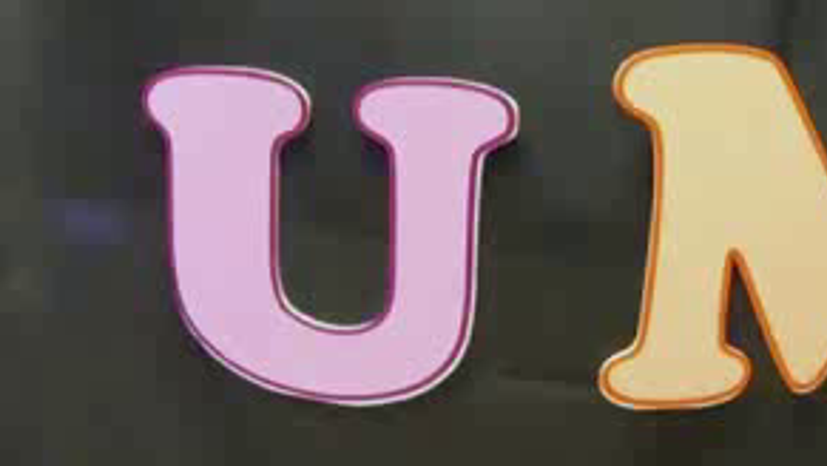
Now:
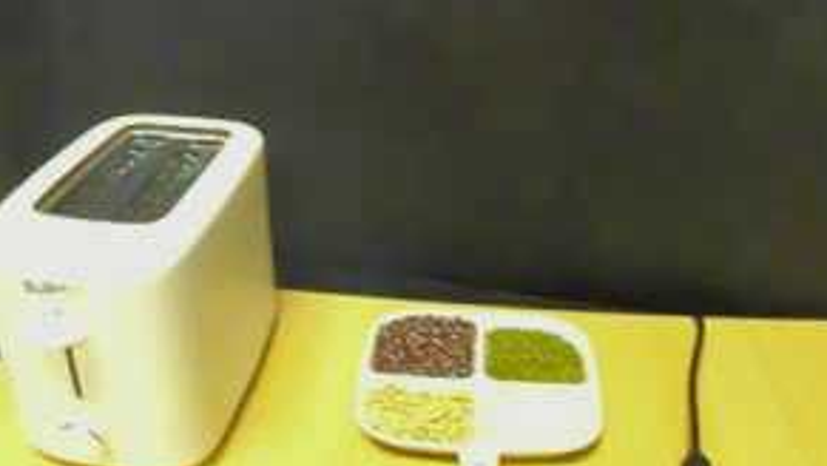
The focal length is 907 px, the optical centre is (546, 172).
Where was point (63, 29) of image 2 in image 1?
[7, 425]
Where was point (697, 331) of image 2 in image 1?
out of view
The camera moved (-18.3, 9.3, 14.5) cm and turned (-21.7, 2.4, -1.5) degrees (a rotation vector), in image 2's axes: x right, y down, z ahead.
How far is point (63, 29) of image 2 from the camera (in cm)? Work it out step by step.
Same point in image 1: (7, 425)
Lens distortion: too large to triangulate
Estimated depth ≈ 57.9 cm
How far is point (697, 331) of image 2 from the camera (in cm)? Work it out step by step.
Same point in image 1: out of view, so can't triangulate
Estimated depth ≈ 65.1 cm
